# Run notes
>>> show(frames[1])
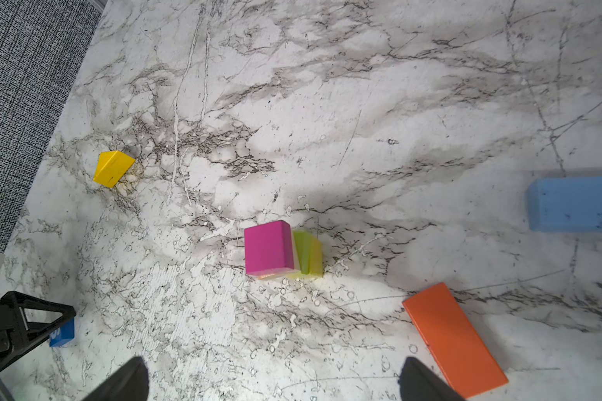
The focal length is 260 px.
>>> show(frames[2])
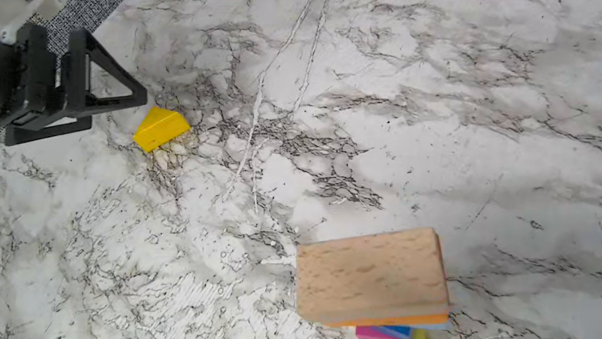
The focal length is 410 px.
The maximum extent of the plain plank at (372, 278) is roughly 0.059 meters.
